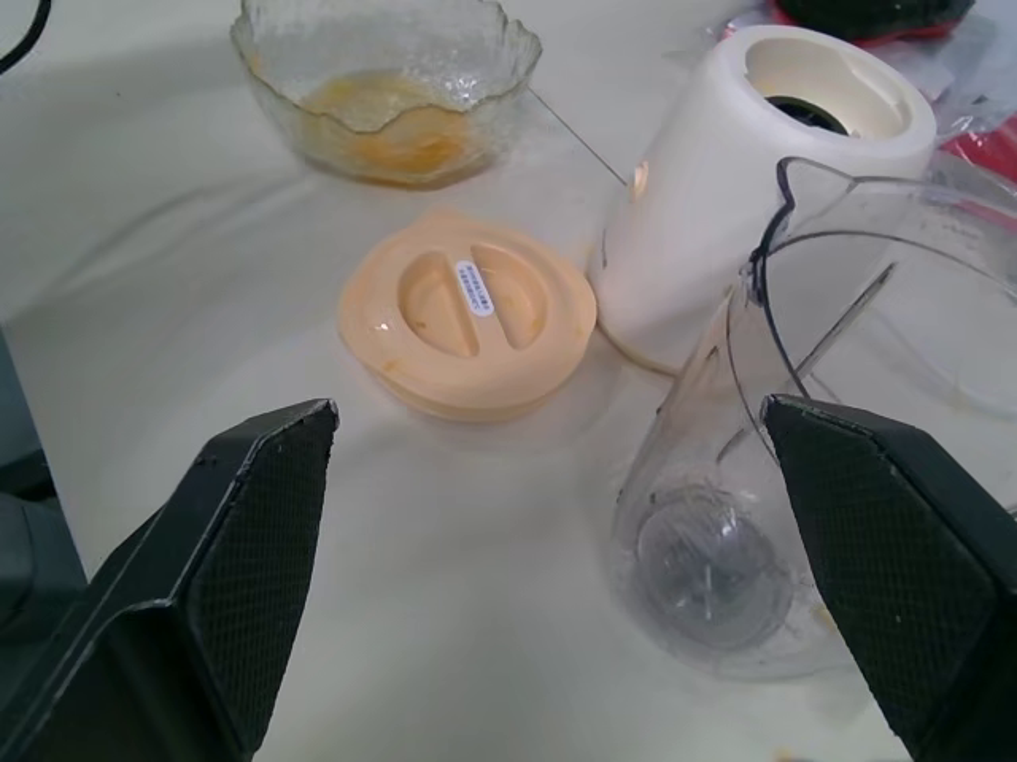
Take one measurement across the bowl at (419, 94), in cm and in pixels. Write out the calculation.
Real span ≈ 15.5 cm
Edges: (255, 94), (518, 94)
Span in the image = 518 − 255 = 263 px
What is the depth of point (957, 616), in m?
0.061
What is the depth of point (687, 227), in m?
0.294
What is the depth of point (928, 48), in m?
0.569
